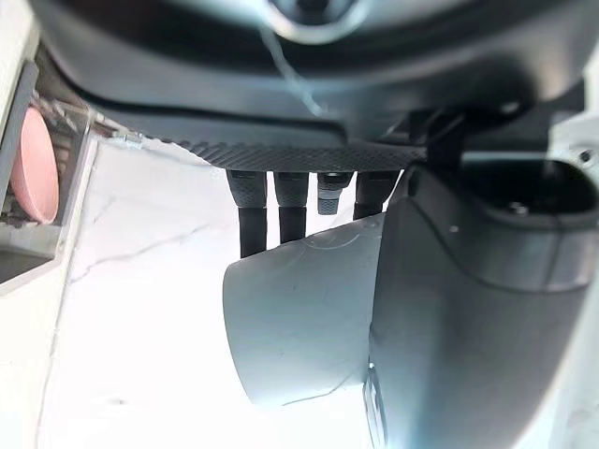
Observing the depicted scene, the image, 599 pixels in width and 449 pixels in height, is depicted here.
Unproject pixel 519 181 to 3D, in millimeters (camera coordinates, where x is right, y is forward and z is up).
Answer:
(34, 46, 9)

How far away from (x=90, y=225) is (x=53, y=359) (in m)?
0.352

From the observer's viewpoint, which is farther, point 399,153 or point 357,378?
point 357,378

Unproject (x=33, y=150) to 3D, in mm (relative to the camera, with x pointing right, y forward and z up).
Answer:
(-487, 481, 151)

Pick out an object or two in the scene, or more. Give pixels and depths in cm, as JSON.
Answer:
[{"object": "cup", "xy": [299, 337], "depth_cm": 9.2}]

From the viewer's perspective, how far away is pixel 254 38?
4.0cm

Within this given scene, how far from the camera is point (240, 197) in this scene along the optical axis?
137 millimetres

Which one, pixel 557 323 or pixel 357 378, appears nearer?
pixel 557 323

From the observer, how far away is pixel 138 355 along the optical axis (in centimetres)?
78.6

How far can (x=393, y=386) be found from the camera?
0.223 ft

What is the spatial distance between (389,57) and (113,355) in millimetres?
971

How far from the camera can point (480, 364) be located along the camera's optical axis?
0.046m

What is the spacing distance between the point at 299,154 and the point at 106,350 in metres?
0.936

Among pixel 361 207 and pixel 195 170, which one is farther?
pixel 195 170

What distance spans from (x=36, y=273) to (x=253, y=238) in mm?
587

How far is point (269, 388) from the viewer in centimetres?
9.4

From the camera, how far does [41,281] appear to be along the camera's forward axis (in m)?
0.540

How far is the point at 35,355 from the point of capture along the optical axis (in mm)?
579
